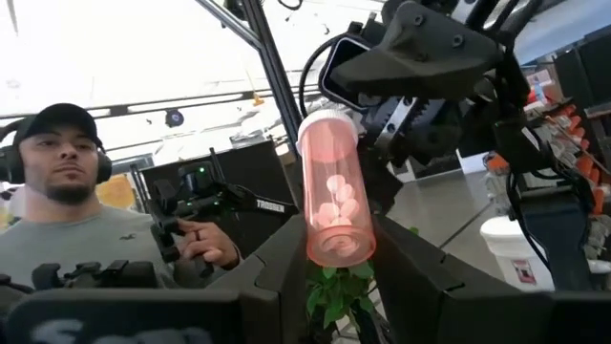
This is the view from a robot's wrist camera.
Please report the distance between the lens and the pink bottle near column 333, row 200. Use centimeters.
approximately 10.2 cm
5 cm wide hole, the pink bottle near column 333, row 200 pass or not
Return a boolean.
true
